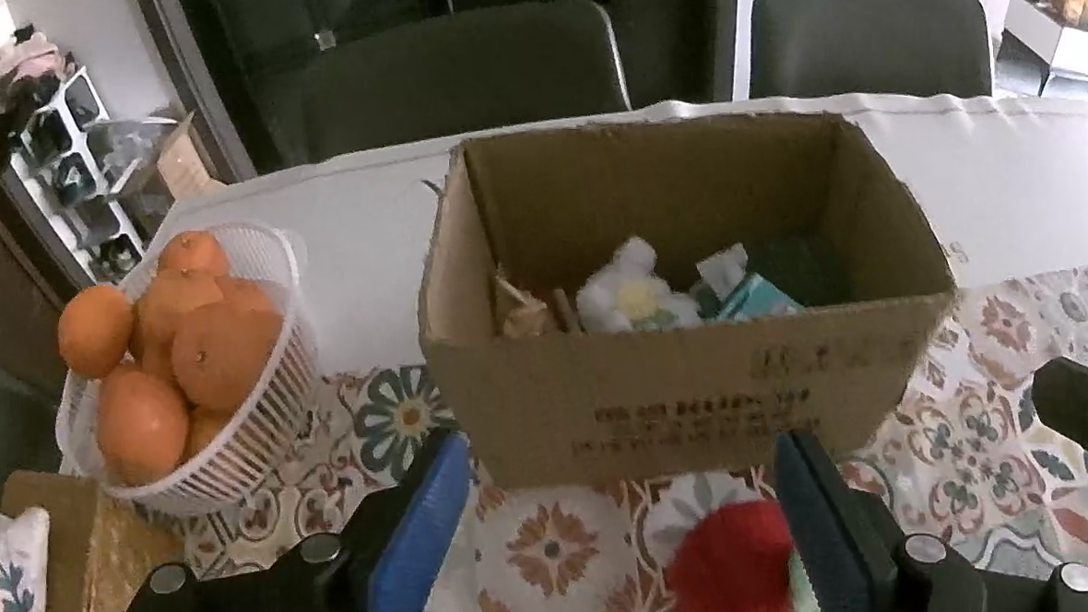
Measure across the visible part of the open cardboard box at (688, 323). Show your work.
Actual span ≈ 20.3 cm
Edges: (670, 118), (702, 471)
Apparent span = √((702 − 670)² + (471 − 118)²) = 354 px
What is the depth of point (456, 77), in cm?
56.1
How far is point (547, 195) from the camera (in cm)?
33.7
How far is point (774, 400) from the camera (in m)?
0.262
